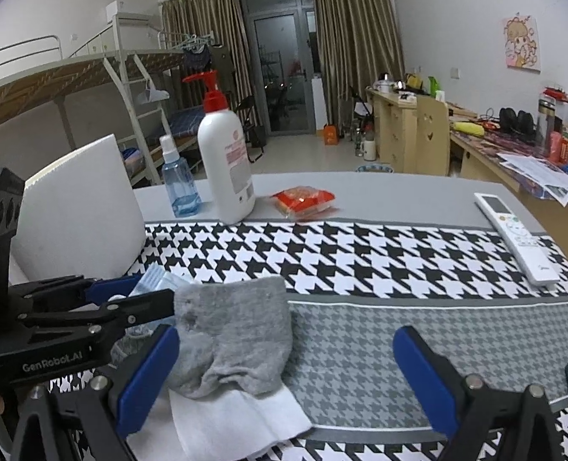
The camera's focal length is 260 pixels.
1. Which sits further from the lens, the point at (113, 86) or the point at (321, 99)?
The point at (321, 99)
2. Which sits further from the lens, the point at (331, 64) or the point at (427, 161)?
The point at (331, 64)
3. Which sits further from the lens, the point at (291, 221) or the point at (344, 140)?
The point at (344, 140)
4. What's the depth to the point at (129, 196) in feet?
Approx. 0.9 ft
5. need distance the point at (113, 86) to the point at (344, 140)
Answer in feet.
Approx. 9.9 ft
